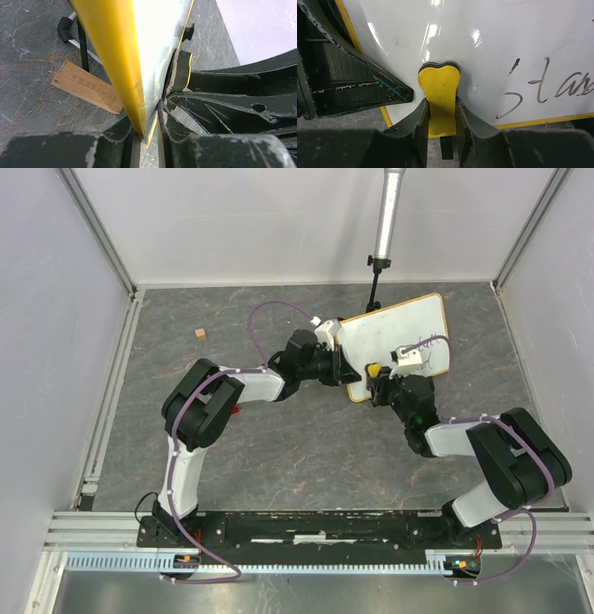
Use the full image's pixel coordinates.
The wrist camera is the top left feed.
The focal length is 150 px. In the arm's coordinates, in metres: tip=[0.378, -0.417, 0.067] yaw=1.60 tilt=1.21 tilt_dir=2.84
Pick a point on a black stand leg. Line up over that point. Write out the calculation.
Black stand leg: at (82, 40)
Where the gripper would land: (149, 103)
Offset right in the picture ~ -0.058 m
Offset up in the picture ~ 0.061 m
Picture right, in the arm's axes = (cos(yaw), sin(yaw)) = (cos(1.60), sin(1.60)) = (-0.029, 1.000)
Picture up, in the arm's axes = (-sin(yaw), cos(yaw)) = (-1.000, -0.029)
Move = offset right * picture right + offset up * picture up = -0.058 * (-0.029, 1.000) + 0.061 * (-1.000, -0.029) = (-0.059, -0.060) m
Goal = tip + move = (0.378, -0.417) + (-0.059, -0.060) = (0.319, -0.477) m
Length of the move = sqrt((-0.059)**2 + (-0.060)**2) = 0.084 m
Lined up before the move (within 0.02 m)? 0.084 >= 0.02, so no
